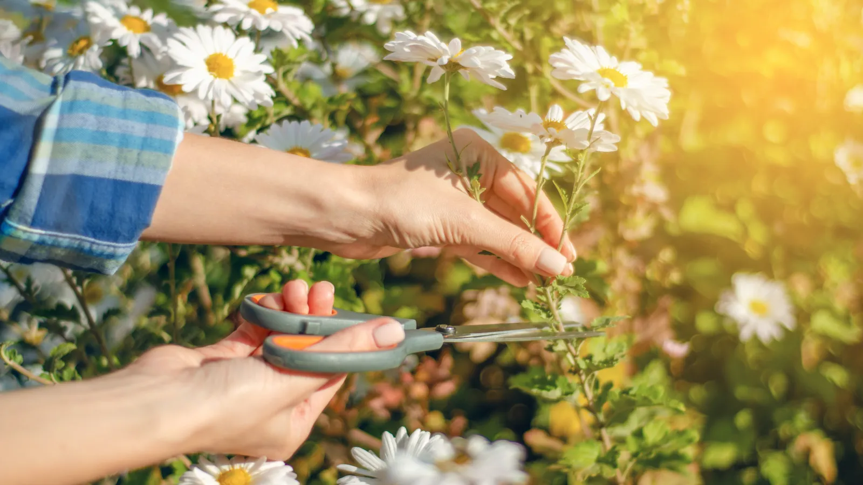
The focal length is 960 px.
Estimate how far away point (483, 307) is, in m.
0.827
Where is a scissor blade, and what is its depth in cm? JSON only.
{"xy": [520, 335], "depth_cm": 59.5}
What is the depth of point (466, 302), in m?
0.843
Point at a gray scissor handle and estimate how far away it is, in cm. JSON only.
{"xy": [344, 361], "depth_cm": 50.2}
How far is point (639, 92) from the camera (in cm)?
55.4
